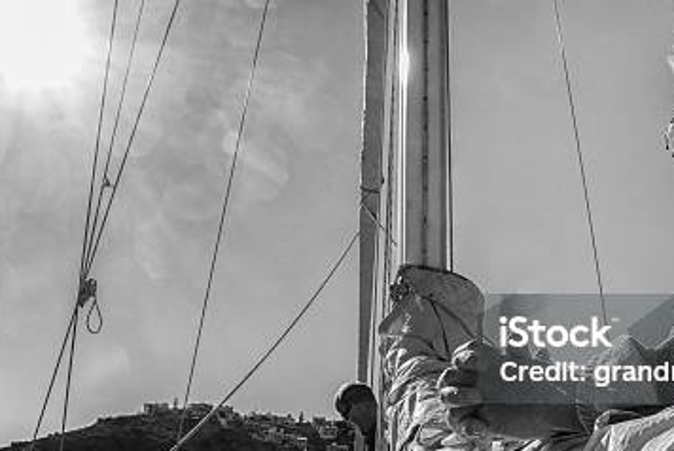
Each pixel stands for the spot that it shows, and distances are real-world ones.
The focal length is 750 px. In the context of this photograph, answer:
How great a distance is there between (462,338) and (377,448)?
1.89ft

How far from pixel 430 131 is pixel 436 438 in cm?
139

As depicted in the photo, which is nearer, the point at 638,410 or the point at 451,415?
the point at 638,410

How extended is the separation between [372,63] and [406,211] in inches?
102

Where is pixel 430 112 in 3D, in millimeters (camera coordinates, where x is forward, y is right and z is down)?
(2838, 360, -430)

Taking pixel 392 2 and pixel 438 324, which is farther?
pixel 392 2

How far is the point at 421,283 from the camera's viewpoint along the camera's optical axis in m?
2.46

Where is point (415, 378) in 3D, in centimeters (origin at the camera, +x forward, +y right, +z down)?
(205, 22, 42)

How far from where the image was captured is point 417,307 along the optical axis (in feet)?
7.79

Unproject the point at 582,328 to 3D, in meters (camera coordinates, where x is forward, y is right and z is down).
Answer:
(1.43, 0.47, 0.20)

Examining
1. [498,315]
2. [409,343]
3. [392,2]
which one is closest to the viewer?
[498,315]

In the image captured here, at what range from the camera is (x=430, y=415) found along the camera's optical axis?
1.81 m

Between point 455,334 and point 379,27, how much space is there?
327cm

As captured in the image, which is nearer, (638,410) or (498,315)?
(638,410)

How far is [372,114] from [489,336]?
3.20m

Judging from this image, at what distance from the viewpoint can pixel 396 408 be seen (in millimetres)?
2069

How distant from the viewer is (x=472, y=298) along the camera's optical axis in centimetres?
248

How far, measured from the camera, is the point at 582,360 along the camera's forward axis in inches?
43.2

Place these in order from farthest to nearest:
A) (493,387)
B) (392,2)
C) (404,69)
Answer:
(392,2) → (404,69) → (493,387)

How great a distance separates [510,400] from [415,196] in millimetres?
1692

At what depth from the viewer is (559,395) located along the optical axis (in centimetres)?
105

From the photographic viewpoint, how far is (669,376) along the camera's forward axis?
3.11 feet

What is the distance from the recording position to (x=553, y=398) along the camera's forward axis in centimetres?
105
